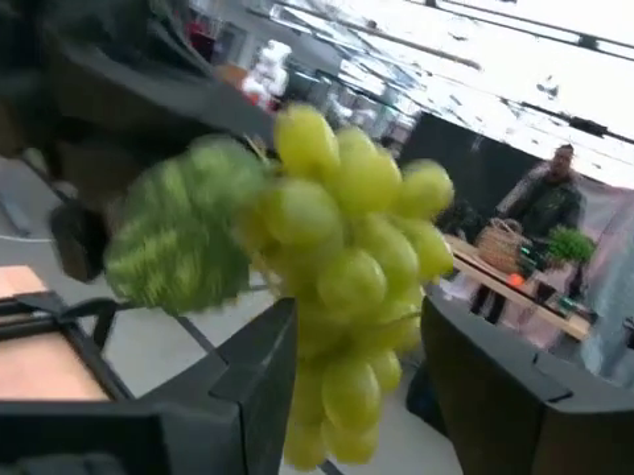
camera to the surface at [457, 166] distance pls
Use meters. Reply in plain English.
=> The distance between the lens and the surface at [457, 166] is 3.63 m.
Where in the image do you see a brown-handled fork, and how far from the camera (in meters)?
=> I don't see the brown-handled fork anywhere in the frame.
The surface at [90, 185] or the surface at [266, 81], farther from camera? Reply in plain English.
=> Checking the surface at [90, 185] against the surface at [266, 81], the farther from the camera turns out to be the surface at [266, 81].
